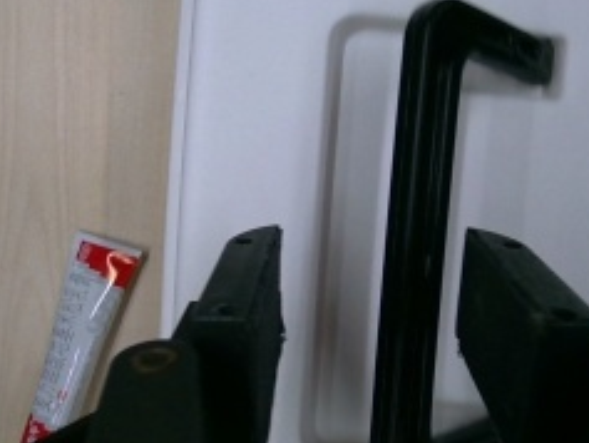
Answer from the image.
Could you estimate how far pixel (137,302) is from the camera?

0.276 m

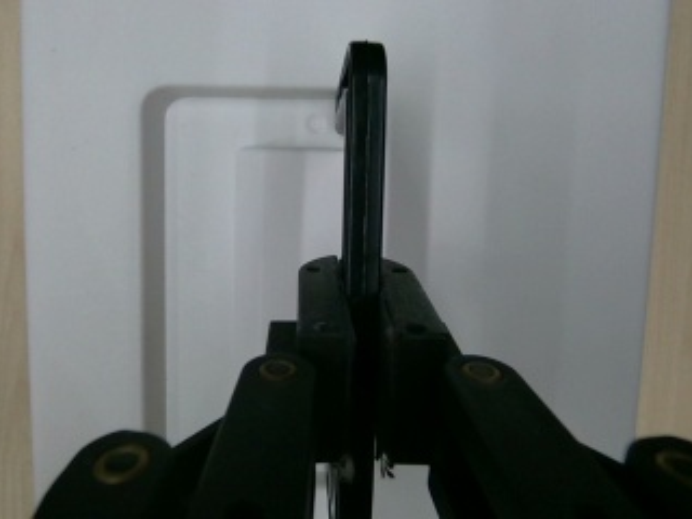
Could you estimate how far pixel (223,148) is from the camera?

0.272 m

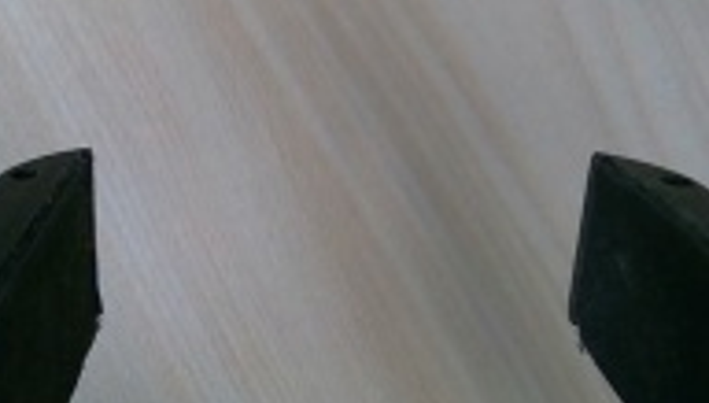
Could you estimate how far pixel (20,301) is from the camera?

0.072 m

